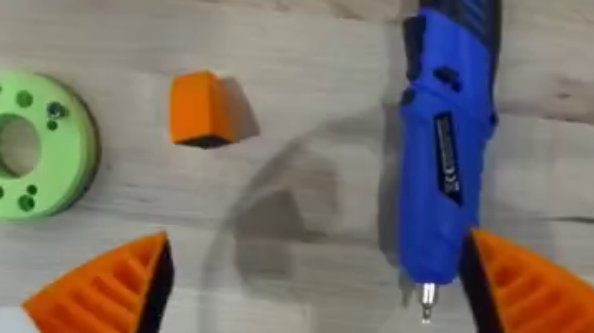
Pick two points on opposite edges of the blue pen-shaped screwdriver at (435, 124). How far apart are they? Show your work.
Actual span ≈ 5.0 cm
Opposite edges: (402, 123), (493, 128)
Span in the image = √((493 − 402)² + (128 − 123)²) = 91 px
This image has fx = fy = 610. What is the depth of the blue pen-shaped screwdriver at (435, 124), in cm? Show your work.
Distance = focal length × actual span / span in the image = 610 × 5.0 / 91 = 33.5 cm
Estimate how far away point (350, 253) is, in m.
0.378
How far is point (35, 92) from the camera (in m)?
0.351
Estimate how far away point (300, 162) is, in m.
0.373
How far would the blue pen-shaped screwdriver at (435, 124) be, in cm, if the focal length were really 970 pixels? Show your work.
Distance = focal length × actual span / span in the image = 970 × 5.0 / 91 = 53.3 cm
